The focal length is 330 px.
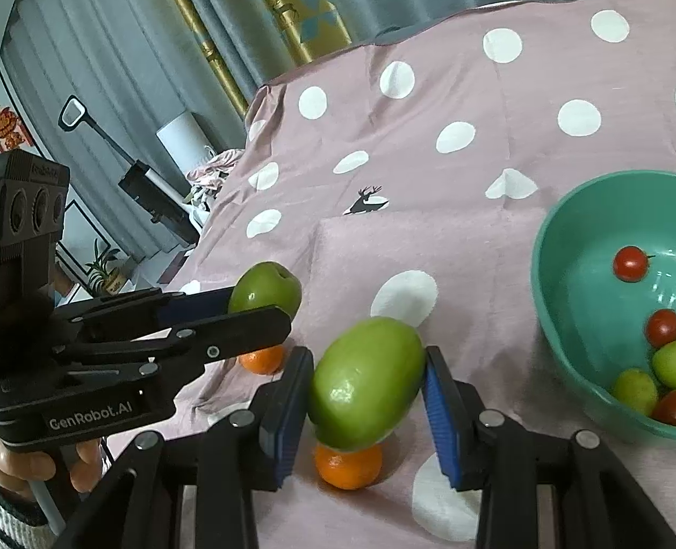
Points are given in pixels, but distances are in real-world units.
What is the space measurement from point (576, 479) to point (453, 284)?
24.5 cm

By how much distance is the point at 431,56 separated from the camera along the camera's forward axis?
47.2 cm

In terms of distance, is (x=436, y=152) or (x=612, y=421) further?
(x=436, y=152)

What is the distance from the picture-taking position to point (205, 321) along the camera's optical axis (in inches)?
5.07

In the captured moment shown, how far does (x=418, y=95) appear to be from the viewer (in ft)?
1.69

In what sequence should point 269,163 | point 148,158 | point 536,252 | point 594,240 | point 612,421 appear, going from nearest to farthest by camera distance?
1. point 612,421
2. point 536,252
3. point 594,240
4. point 269,163
5. point 148,158

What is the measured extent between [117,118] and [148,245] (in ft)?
3.48

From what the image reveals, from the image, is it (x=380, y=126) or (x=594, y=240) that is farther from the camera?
(x=380, y=126)

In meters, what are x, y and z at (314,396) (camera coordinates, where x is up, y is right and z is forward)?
(-0.039, -0.008, 0.100)

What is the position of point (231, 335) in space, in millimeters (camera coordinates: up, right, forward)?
(-25, -45, 131)

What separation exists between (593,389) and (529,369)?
0.221 ft

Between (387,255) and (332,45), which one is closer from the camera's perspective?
(387,255)

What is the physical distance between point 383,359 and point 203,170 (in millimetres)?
865

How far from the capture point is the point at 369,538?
151 millimetres

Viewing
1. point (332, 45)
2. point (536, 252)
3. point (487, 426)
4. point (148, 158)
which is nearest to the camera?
point (487, 426)

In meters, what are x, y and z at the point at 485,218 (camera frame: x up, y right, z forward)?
(0.055, 0.142, 0.294)

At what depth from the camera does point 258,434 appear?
0.253 feet

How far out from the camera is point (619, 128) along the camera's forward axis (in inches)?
11.62

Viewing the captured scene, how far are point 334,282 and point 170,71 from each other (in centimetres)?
132.2

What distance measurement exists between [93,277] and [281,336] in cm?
252.5

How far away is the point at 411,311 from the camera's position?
294 mm

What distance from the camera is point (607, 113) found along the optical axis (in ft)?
1.02

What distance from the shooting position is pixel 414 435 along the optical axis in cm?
21.2
